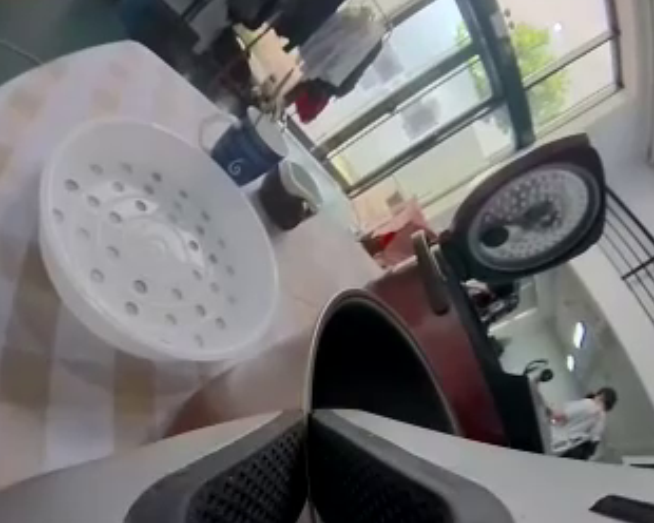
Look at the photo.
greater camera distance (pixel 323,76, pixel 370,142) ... Pixel 370,142
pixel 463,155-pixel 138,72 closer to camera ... Pixel 138,72
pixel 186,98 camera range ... 0.4 meters
